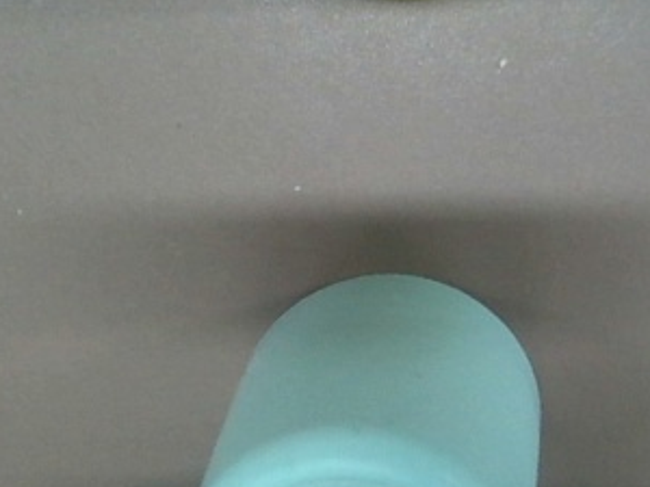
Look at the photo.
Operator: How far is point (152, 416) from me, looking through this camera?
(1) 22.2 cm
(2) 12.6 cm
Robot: 1
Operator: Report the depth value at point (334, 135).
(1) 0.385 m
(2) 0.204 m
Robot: 2
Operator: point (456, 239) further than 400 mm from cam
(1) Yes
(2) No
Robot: 2
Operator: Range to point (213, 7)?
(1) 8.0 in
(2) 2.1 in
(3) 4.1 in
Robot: 1
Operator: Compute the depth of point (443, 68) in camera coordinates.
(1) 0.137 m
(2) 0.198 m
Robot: 2
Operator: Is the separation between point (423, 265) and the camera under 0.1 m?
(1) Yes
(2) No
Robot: 2
